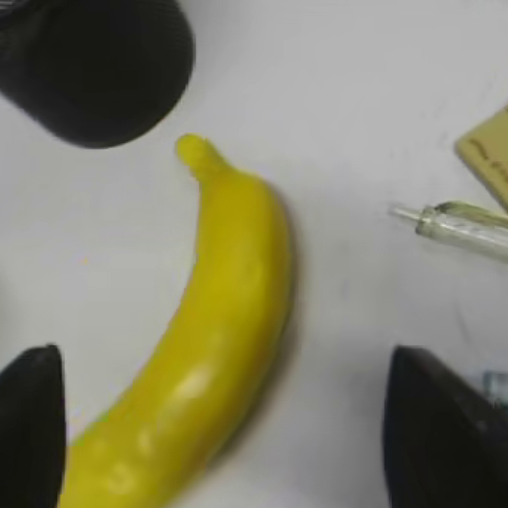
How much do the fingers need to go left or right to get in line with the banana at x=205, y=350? About 3 mm left, I think.
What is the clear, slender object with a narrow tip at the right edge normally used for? It looks like a pen, which is normally used for writing.
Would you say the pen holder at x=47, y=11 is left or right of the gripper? Left, as far as I can tell.
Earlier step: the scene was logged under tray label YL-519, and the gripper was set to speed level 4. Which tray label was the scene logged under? YL-519
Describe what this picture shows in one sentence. A yellow banana lies on a pale surface between two dark gripper fingers, with a black rounded object at the upper left and a clear pen-like item and a tan piece at the right.
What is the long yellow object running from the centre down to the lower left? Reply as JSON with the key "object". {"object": "banana"}
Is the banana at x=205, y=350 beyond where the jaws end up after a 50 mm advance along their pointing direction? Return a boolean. True
